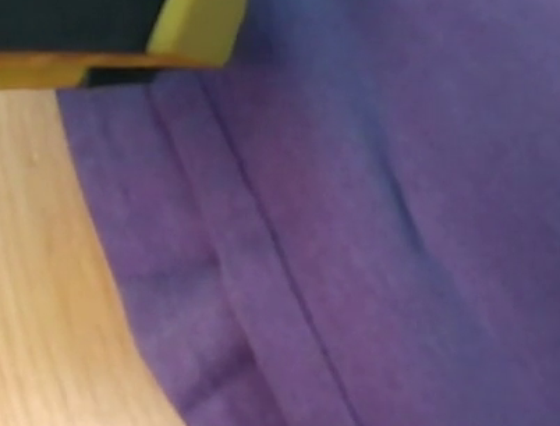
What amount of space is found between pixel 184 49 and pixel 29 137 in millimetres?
110

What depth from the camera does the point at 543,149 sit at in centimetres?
15.3

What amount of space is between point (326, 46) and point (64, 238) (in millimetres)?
96

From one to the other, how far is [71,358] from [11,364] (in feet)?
0.067

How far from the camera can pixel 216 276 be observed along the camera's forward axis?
147 millimetres

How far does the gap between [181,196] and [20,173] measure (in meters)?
0.060

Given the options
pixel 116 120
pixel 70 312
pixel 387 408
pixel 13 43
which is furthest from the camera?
pixel 116 120

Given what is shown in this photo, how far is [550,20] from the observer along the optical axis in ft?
0.566

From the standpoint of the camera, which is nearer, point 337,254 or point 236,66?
point 337,254

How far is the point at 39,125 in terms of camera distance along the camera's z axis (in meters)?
0.179

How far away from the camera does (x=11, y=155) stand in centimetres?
17.6

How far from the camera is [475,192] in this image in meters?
0.150

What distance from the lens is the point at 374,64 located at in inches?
6.70

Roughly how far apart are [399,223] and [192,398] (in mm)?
68

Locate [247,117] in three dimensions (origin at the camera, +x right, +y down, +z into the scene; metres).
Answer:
(-0.010, -0.027, 0.165)

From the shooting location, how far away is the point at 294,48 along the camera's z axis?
17.4 centimetres

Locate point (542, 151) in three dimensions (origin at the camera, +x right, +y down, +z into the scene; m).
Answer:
(0.073, -0.018, 0.152)

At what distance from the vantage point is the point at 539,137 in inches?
6.08

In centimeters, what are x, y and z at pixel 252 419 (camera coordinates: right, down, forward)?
(-0.8, 4.8, 13.2)

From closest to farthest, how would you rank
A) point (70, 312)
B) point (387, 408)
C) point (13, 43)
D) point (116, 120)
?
point (13, 43), point (387, 408), point (70, 312), point (116, 120)

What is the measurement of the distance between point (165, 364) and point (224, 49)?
0.251ft

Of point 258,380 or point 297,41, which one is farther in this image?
point 297,41

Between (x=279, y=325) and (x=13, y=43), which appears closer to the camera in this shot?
(x=13, y=43)
